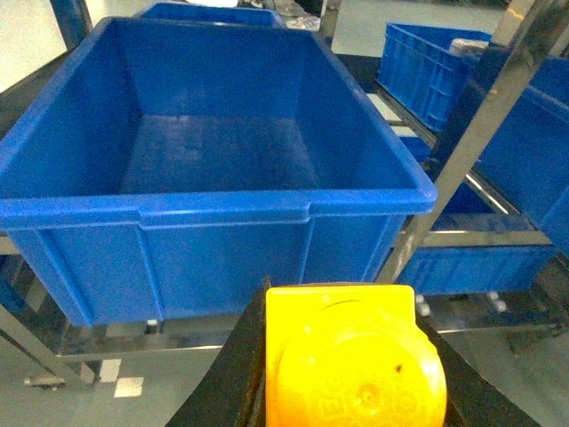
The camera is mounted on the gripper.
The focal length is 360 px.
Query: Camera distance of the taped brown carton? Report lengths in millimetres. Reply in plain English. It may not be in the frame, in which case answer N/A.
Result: N/A
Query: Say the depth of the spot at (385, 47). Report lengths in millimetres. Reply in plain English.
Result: Estimated at 937 millimeters.
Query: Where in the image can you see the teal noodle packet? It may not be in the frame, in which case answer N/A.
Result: N/A
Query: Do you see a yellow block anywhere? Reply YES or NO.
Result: YES
